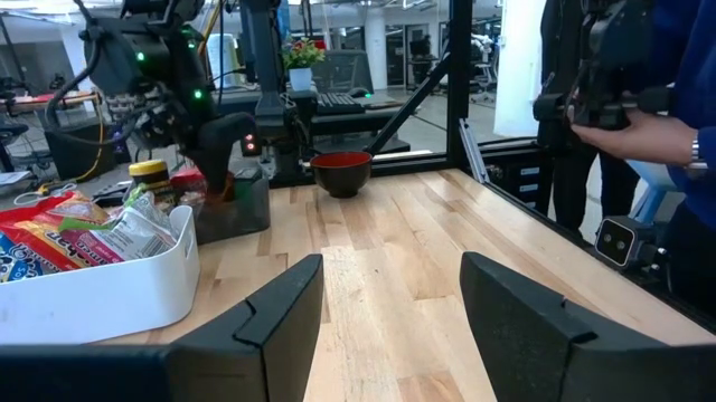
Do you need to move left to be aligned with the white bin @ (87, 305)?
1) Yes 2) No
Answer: 1)
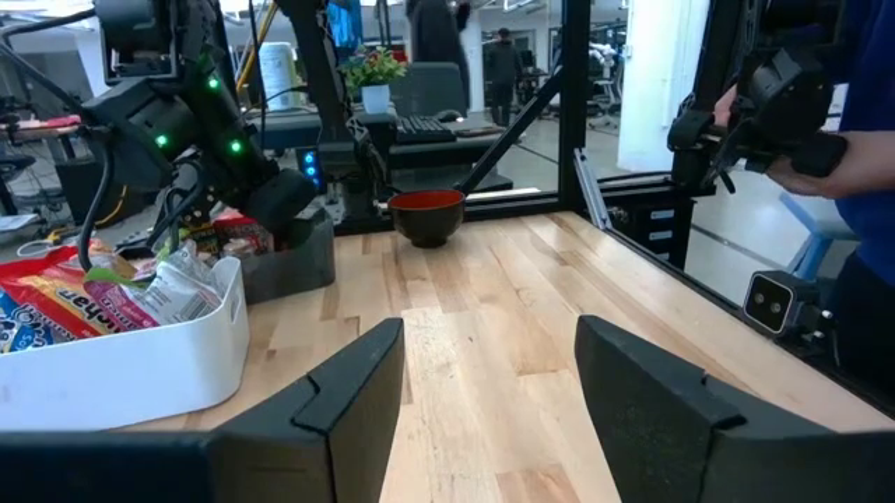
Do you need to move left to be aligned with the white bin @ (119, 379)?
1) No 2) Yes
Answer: 2)
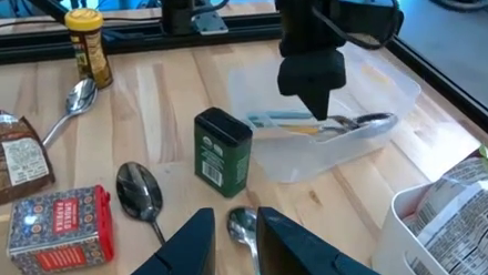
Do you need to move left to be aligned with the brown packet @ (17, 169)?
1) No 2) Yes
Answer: 2)
